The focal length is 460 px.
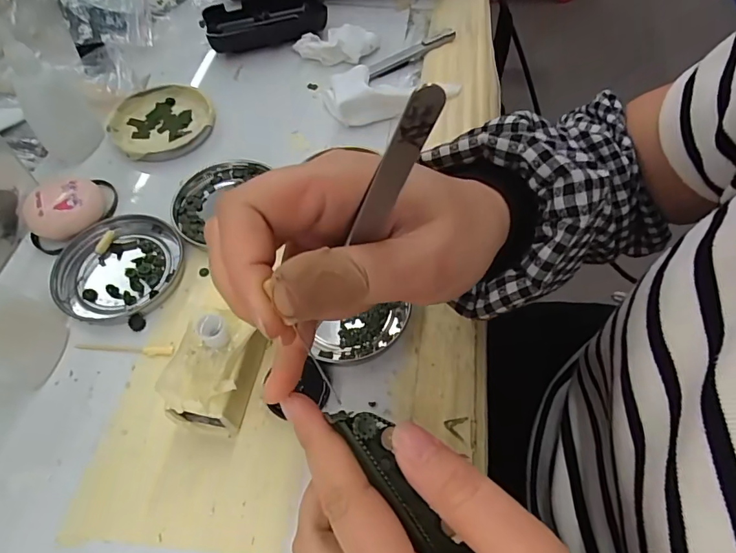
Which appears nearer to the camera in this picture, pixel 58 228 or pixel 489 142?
pixel 489 142

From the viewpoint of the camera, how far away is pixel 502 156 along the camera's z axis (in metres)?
0.213

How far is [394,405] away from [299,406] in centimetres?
9.4

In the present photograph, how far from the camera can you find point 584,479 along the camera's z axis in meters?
0.308

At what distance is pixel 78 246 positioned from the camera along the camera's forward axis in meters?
0.308

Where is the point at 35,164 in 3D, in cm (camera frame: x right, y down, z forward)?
(-25.5, -8.6, 35.4)

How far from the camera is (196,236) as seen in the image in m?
0.310

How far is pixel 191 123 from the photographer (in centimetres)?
37.7

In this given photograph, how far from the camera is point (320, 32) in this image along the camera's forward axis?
44.3cm

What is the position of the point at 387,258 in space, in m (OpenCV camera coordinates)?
(0.007, -0.006, 0.156)

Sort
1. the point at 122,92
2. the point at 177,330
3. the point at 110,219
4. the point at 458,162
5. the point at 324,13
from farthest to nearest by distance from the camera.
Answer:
the point at 324,13, the point at 122,92, the point at 110,219, the point at 177,330, the point at 458,162

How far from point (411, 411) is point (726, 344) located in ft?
0.478

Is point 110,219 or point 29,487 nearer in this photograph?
point 29,487

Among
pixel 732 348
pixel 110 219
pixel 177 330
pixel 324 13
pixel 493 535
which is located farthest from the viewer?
pixel 324 13

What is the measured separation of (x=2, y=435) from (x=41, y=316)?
0.065 metres

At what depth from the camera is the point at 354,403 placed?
0.254 m

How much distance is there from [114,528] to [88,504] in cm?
1.9

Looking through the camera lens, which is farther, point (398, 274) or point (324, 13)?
point (324, 13)

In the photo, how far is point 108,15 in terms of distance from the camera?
425 millimetres

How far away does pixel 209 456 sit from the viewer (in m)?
0.241

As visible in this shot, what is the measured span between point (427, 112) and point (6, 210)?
31.1 centimetres

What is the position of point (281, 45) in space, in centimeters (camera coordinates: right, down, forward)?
(-8.1, -21.6, 43.2)

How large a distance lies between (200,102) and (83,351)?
0.220m
